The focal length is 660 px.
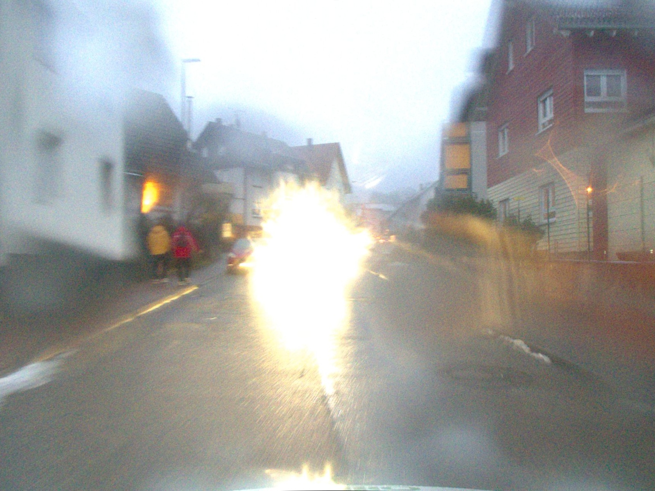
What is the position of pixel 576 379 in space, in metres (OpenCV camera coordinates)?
(2.84, 1.46, 7.53)

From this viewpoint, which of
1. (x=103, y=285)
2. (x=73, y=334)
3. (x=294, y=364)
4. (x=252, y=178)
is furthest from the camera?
(x=252, y=178)

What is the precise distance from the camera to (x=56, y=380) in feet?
23.1

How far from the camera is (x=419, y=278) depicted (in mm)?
23790

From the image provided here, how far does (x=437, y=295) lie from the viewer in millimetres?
17148

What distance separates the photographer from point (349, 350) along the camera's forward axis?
9097mm

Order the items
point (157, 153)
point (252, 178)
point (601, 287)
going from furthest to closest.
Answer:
1. point (252, 178)
2. point (157, 153)
3. point (601, 287)

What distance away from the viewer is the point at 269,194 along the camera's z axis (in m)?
65.2

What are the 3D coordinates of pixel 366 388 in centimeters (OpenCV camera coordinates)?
(42, 146, 704)

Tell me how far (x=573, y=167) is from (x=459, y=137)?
1871 cm

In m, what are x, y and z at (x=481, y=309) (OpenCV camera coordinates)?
(3.16, 1.27, 13.59)

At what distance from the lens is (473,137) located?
3630 centimetres

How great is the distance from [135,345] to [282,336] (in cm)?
232

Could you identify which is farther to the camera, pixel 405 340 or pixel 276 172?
pixel 276 172

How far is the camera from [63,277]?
1339 centimetres

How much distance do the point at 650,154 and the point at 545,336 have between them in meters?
6.17

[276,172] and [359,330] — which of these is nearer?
[359,330]

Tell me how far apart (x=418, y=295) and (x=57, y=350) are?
11057 mm

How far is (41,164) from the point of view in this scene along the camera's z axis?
12.5m

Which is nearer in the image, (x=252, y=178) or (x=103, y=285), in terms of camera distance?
(x=103, y=285)

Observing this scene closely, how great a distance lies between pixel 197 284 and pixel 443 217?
425 inches

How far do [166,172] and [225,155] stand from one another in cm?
3177

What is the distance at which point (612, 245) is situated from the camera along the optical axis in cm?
1602
